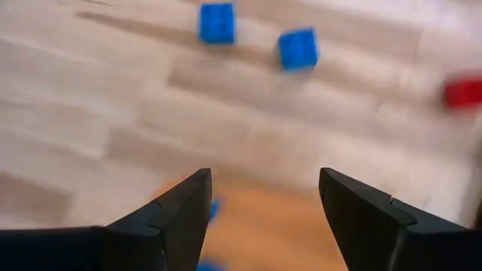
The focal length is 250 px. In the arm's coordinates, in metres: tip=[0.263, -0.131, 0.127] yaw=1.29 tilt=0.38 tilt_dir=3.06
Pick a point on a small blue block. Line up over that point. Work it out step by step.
Small blue block: pixel (216, 13)
Where the gripper would land: (267, 156)
Gap right in the image: about -0.049 m
Gap up in the image: about 0.136 m
Image right, in the arm's axes = (cos(yaw), sin(yaw)) = (cos(1.29), sin(1.29)) = (0.277, 0.961)
Image up, in the arm's axes = (-sin(yaw), cos(yaw)) = (-0.961, 0.277)
Move = gap right * image right + gap up * image up = -0.049 * (0.277, 0.961) + 0.136 * (-0.961, 0.277) = (-0.144, -0.009) m
Target = tip + move = (0.263, -0.131) + (-0.144, -0.009) = (0.119, -0.140) m
Length of the move = sqrt((-0.144)^2 + (-0.009)^2) = 0.144 m
Already lined up (within 0.02 m)? 0.144 >= 0.02, so no
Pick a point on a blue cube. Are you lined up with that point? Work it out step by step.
Blue cube: pixel (297, 41)
Where the gripper would land: (267, 156)
Gap right in the image: about 0.028 m
Gap up in the image: about 0.109 m
Image right, in the arm's axes = (cos(yaw), sin(yaw)) = (cos(1.29), sin(1.29)) = (0.277, 0.961)
Image up, in the arm's axes = (-sin(yaw), cos(yaw)) = (-0.961, 0.277)
Move = gap right * image right + gap up * image up = 0.028 * (0.277, 0.961) + 0.109 * (-0.961, 0.277) = (-0.097, 0.057) m
Target = tip + move = (0.263, -0.131) + (-0.097, 0.057) = (0.166, -0.074) m
Length of the move = sqrt((-0.097)^2 + 0.057^2) = 0.113 m
Lined up (within 0.02 m)? 0.113 >= 0.02, so no
